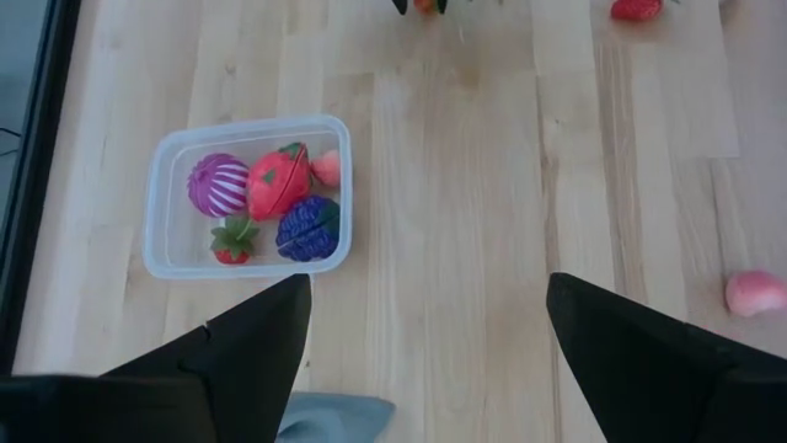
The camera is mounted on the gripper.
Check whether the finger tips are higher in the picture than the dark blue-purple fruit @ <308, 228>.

No.

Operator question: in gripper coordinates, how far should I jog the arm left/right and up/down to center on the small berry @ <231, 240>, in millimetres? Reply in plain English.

In the tool frame, pointing the fingers straight at the small berry @ <231, 240> calls for a shift of 145 millimetres to the left and 67 millimetres down.

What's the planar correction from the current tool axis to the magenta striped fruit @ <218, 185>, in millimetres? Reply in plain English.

Aligning the claw with the magenta striped fruit @ <218, 185> in the gripper frame takes 157 millimetres to the left and 25 millimetres down.

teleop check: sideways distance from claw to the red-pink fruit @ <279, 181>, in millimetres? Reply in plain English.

Relative to the jaws, the side-to-side position of the red-pink fruit @ <279, 181> is 102 millimetres to the left.

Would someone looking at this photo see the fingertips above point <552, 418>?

Yes.

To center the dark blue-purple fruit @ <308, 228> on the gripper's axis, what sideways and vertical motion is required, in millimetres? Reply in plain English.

The in-plane displacement from the gripper axis to the dark blue-purple fruit @ <308, 228> amounts to 77 millimetres to the left and 48 millimetres down.

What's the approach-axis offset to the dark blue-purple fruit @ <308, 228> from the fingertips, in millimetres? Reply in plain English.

The remaining forward travel before the fingers are even with the dark blue-purple fruit @ <308, 228> is 181 millimetres.

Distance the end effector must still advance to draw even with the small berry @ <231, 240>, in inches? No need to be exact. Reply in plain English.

Moving straight along its axis, the tool tip reaches the level of the small berry @ <231, 240> after 8 inches.

